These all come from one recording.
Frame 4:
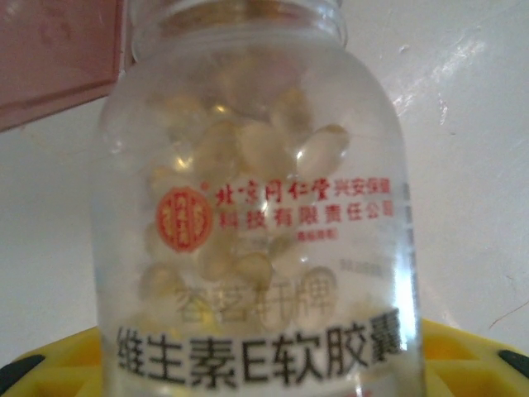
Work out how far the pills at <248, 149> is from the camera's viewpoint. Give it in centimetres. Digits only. 4.8
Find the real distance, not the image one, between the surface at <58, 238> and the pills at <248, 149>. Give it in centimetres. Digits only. 10.3
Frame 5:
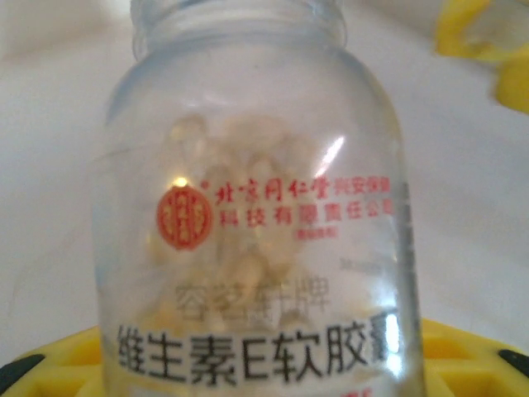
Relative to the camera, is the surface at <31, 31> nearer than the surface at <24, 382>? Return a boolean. False
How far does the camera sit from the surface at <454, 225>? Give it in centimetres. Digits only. 37.0
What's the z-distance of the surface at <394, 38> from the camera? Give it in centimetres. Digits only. 61.7
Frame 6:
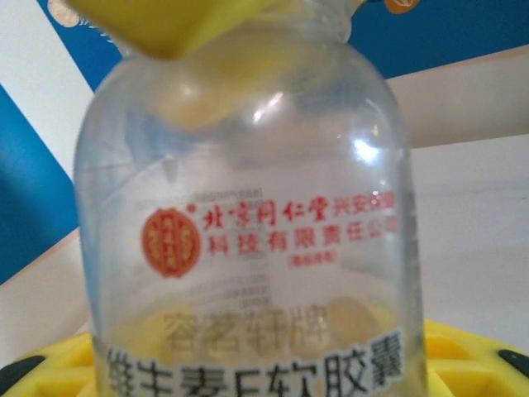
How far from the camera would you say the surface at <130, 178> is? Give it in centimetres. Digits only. 5.5
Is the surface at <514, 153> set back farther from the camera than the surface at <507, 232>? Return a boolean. True
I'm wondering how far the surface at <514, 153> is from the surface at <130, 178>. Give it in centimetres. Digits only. 59.7
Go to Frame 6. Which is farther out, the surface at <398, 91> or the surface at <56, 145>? surface at <398, 91>
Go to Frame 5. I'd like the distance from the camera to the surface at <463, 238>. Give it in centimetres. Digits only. 36.1
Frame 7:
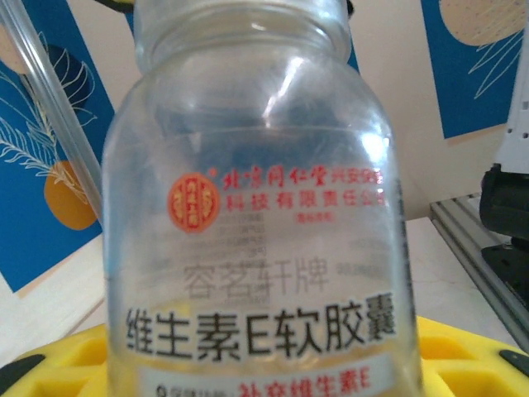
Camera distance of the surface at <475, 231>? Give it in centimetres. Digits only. 52.2
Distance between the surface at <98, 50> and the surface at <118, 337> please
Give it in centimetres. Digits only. 80.6
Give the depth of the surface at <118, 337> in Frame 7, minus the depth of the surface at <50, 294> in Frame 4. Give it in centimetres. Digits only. -7.7
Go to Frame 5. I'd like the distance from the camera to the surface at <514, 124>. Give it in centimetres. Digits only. 49.6
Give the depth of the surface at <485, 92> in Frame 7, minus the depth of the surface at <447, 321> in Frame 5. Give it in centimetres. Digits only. 27.6
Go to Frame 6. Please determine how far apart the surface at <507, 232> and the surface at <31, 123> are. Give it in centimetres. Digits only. 67.8
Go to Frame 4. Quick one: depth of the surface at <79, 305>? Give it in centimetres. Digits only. 13.4
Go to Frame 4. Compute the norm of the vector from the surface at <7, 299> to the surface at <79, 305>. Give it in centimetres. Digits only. 2.7
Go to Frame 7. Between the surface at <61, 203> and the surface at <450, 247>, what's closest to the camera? surface at <450, 247>
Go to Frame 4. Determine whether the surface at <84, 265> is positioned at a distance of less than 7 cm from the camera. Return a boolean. False
